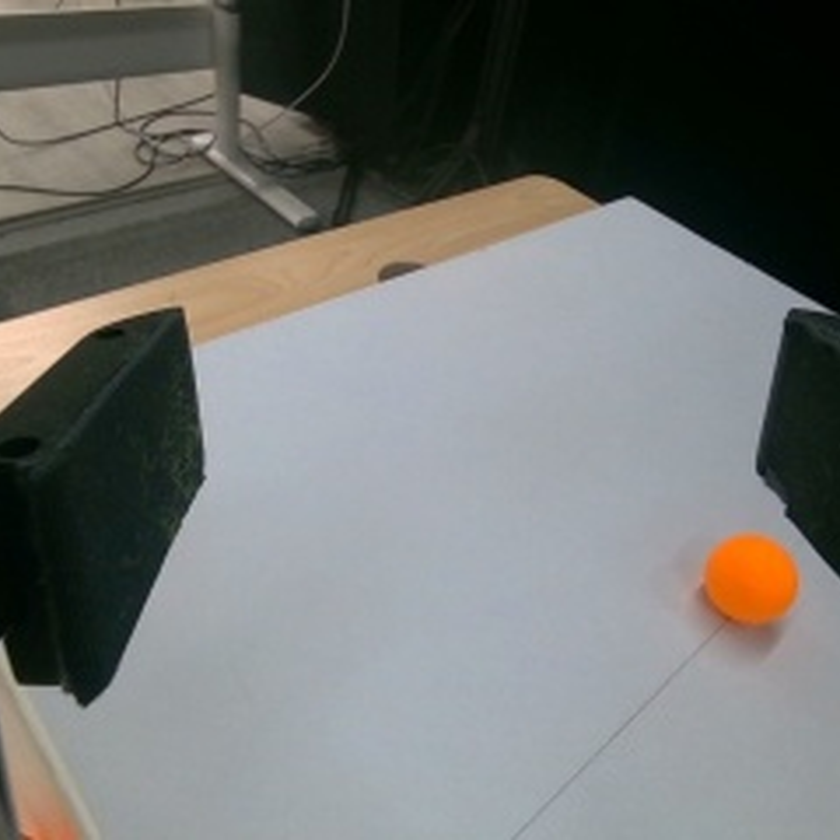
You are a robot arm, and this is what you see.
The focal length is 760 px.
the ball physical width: 1.6 inches
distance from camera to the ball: 13.1 inches
